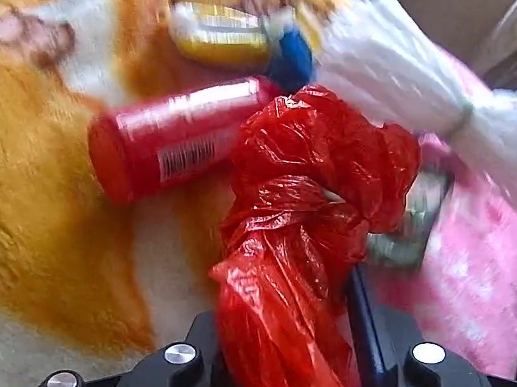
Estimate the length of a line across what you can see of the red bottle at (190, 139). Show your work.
Physical size ~ 3.4 cm
Edge pixels: (175, 95), (203, 176)
Size in the image = sqrt((203 - 175)**2 + (176 - 95)**2) = 86 px
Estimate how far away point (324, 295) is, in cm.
10.3
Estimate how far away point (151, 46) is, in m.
0.210
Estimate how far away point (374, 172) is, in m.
0.122
